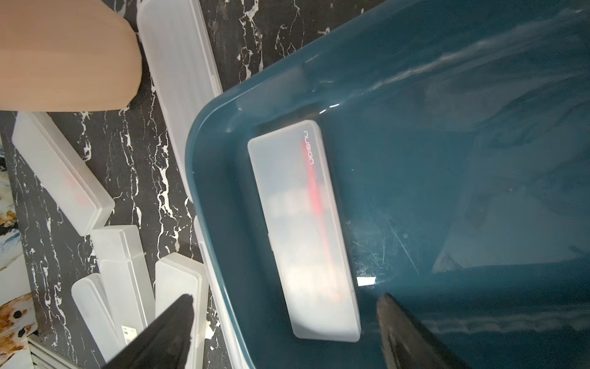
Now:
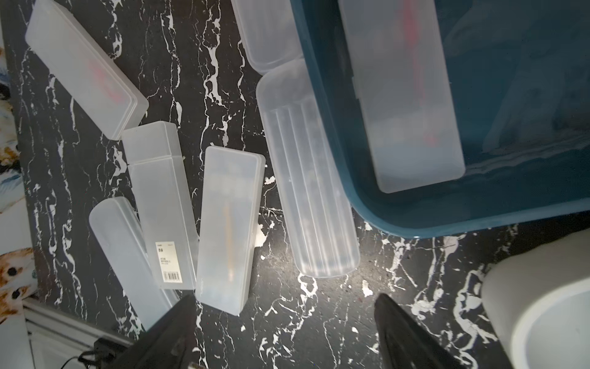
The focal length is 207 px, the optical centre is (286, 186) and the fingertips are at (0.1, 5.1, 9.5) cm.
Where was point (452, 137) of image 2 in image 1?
[348, 300]
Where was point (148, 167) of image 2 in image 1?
[113, 265]
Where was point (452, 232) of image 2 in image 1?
out of view
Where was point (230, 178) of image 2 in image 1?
[176, 288]
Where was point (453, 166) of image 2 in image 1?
[348, 329]
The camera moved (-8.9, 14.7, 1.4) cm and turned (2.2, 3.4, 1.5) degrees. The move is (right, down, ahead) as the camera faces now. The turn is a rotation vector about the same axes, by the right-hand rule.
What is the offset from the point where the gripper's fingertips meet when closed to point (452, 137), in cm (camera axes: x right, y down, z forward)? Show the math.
Same point in image 1: (348, 300)
Lens distortion: small
Without the rotation = (348, 300) rotated by (-2.2, -3.4, -1.5) degrees = (339, 307)
Shift in y = 307 - 137 = 170 px
Pixels from centre = 307 - 186 = 121 px
Depth = (focal length × move down - pixels from centre × move ahead) / shift = (207 × 14.7 - 121 × 1.4) / 170 = (3042.9 - 169.4) / 170 = 2873.5 / 170 = 16.9 cm
Right of the camera ≈ 13.7 cm
Down from the camera ≈ -3.7 cm
From the fingertips = (right, down, depth) - fingertips = (13.7, -3.7, 16.9) - (0.1, 5.1, 9.5) = (13.6, -8.8, 7.4) cm
If I closed now, would that point be between the fingertips? no
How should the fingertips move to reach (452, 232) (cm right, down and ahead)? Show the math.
Same point in image 1: out of view, so can't triangulate
Depth by eye ≈ 14.3 cm
Right of the camera ≈ 11.5 cm
Down from the camera ≈ 3.0 cm
From the fingertips = (right, down, depth) - fingertips = (11.5, 3.0, 14.3) - (0.1, 5.1, 9.5) = (11.4, -2.1, 4.8) cm
If I closed now, would that point be between the fingertips? no
